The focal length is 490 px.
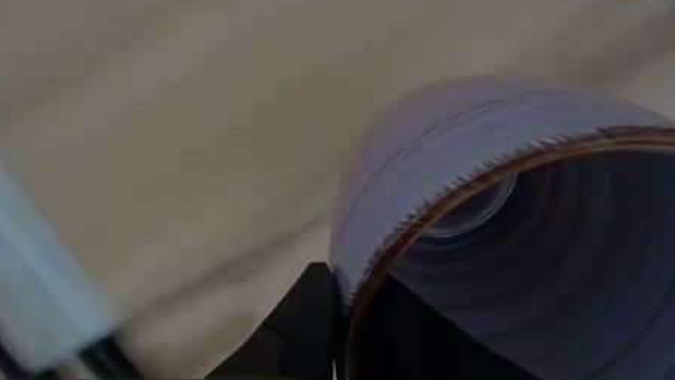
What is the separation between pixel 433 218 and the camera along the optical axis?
3.23 inches

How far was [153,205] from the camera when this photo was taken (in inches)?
7.94

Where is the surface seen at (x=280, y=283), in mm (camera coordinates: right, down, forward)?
(-43, 71, 364)

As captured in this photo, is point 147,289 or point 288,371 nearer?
point 288,371

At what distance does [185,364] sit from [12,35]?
0.874 feet

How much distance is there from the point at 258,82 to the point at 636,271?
0.14 m

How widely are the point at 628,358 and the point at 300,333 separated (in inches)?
3.90

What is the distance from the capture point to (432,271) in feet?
0.54

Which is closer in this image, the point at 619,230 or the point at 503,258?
the point at 619,230

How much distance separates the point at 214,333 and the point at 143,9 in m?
0.25

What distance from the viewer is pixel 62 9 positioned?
7.39 inches

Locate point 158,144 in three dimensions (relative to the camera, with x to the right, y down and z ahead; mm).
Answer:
(-74, -19, 199)

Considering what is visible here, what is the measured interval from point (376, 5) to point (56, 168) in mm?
147

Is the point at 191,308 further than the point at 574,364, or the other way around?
the point at 191,308

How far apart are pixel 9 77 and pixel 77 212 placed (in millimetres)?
60

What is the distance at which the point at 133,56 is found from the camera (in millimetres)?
193

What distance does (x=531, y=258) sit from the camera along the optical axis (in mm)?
158

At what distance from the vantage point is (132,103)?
19.5 centimetres

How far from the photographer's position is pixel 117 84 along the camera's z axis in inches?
7.63

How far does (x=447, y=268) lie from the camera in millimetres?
165

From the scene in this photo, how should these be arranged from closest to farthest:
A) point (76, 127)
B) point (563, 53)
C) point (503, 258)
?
point (503, 258) → point (76, 127) → point (563, 53)

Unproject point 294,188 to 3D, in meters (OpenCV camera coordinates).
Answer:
(-0.019, 0.000, 0.206)

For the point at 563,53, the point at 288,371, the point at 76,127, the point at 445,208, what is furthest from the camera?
the point at 563,53
